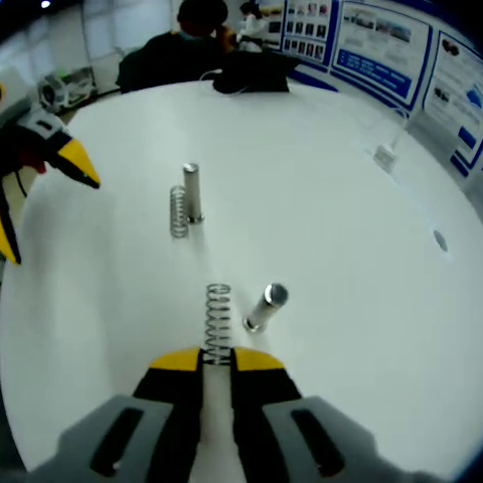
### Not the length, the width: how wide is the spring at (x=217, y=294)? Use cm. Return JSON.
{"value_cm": 1.7}

